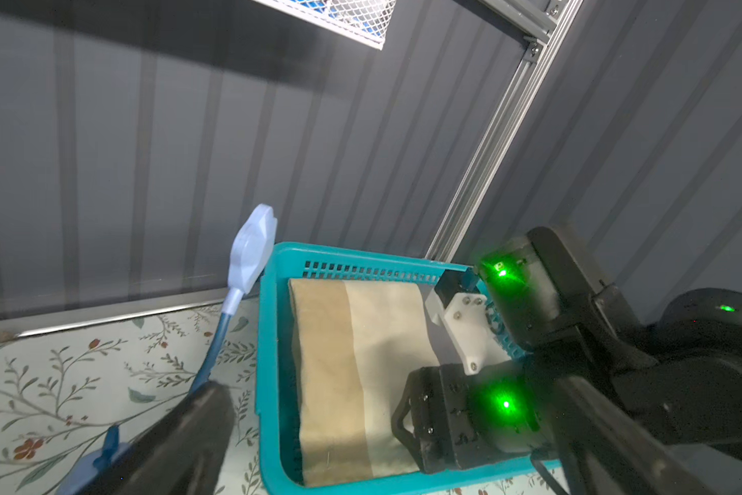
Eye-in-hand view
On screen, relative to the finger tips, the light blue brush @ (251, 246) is higher.
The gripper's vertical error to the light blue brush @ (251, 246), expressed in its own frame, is 30 mm down.
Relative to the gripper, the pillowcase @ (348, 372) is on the left.
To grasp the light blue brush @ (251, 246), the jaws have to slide left.
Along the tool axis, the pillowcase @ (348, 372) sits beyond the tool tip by 165 mm.
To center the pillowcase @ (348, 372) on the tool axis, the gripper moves 38 mm left and 204 mm down.
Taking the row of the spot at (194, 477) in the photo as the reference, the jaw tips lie above it.
